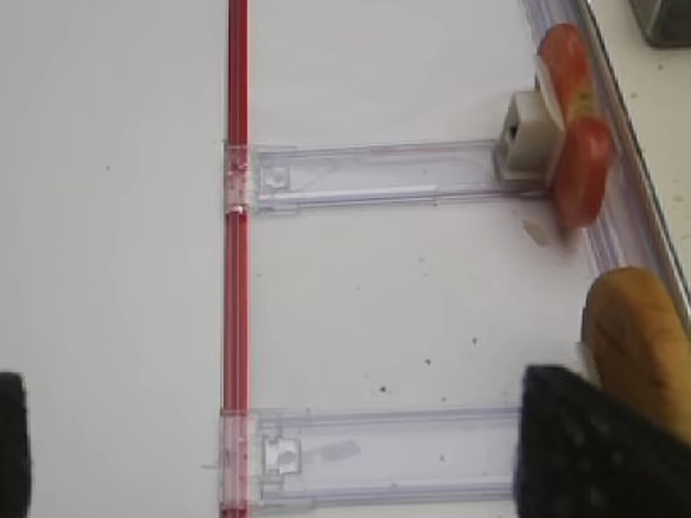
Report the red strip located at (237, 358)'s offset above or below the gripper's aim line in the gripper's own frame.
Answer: Down by 0.110 metres.
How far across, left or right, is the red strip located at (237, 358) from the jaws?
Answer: Left by 0.012 metres.
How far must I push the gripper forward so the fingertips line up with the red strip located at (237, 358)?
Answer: Approximately 0.211 metres.
